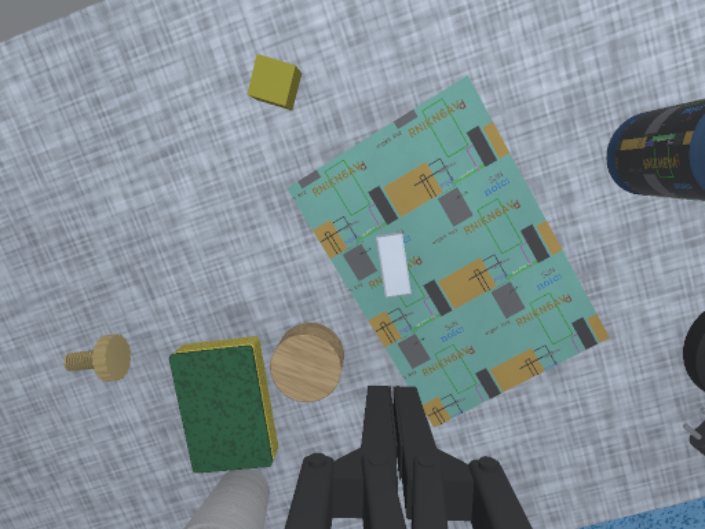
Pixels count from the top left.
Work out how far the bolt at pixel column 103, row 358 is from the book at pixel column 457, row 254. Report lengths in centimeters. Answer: 29.1
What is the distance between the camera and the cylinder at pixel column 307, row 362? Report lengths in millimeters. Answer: 383
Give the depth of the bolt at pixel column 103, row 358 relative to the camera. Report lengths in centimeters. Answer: 39.0
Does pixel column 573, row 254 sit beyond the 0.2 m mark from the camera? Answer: yes
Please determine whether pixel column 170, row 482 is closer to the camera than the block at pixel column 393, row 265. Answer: no
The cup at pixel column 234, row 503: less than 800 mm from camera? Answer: yes
